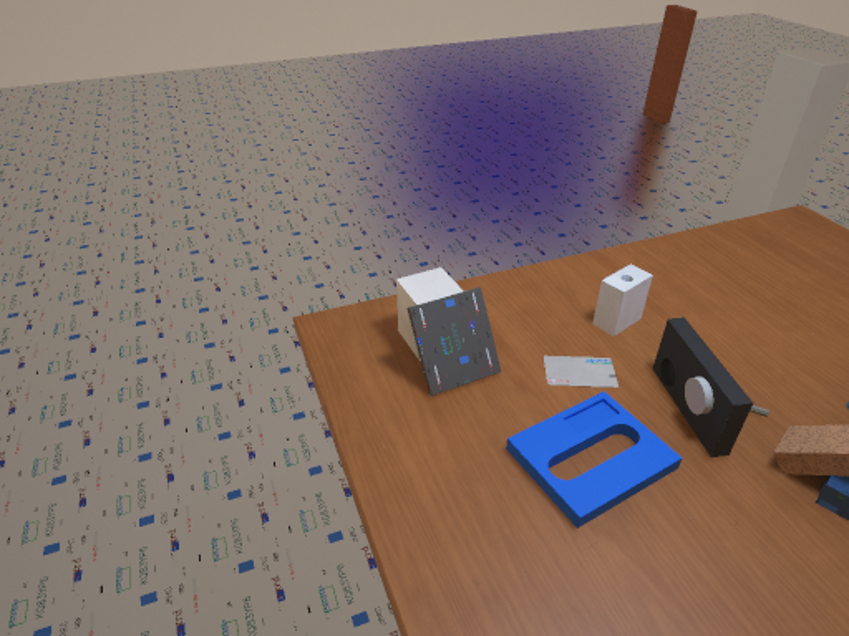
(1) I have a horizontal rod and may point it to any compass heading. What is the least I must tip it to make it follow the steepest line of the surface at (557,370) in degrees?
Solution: 0
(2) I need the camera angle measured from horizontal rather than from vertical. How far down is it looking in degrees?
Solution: 38
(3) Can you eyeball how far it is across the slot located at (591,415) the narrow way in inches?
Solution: 1.0
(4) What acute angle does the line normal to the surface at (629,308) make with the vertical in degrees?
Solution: 89
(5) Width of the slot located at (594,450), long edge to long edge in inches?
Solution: 1.3
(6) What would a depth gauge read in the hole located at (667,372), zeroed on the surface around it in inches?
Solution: 0.4
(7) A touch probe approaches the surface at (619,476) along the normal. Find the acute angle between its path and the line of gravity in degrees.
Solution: 0
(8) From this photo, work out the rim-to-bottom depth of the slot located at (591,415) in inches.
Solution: 0.2
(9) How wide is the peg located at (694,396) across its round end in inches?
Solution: 1.6
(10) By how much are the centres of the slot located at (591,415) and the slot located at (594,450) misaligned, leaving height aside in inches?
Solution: 2.0
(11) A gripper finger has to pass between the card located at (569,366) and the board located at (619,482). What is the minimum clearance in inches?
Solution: 1.0
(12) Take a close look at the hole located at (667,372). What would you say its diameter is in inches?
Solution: 1.3
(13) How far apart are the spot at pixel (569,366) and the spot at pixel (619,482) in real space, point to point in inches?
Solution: 7.5
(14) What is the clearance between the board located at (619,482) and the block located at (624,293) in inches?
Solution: 5.1
